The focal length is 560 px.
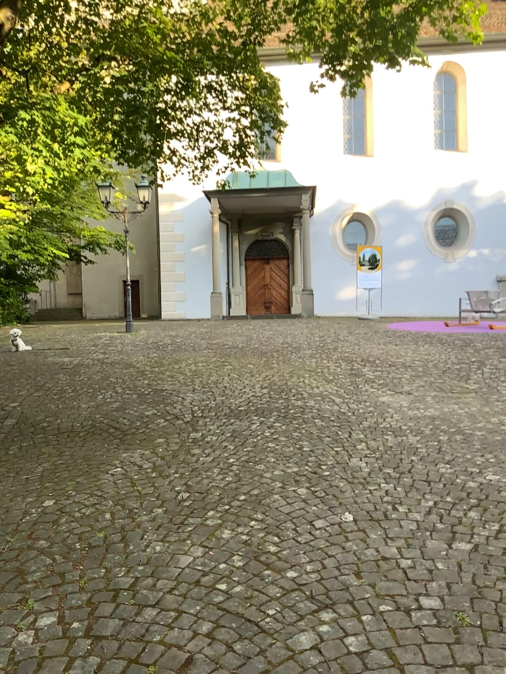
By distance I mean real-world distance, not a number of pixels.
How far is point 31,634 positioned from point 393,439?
2756 mm

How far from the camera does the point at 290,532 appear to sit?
272 cm

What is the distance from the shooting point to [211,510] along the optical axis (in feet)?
9.96

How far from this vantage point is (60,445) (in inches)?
188

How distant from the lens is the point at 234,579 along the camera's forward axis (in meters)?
2.32

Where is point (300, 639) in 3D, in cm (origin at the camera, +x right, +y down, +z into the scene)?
(17, 106, 192)

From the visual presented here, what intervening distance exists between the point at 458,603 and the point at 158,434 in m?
3.15

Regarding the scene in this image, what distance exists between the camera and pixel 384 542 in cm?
257

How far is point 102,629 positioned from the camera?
81.3 inches

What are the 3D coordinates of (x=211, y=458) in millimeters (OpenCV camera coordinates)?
(-294, 919, 3998)

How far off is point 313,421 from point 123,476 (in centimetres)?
175

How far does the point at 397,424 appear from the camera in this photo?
4480 millimetres

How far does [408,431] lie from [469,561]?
1.91 metres

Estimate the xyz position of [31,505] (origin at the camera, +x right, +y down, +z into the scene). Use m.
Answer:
(-1.32, 1.06, 3.36)

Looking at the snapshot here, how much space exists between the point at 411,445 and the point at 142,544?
6.82 feet

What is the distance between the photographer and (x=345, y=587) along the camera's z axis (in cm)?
222

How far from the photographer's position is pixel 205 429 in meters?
4.85
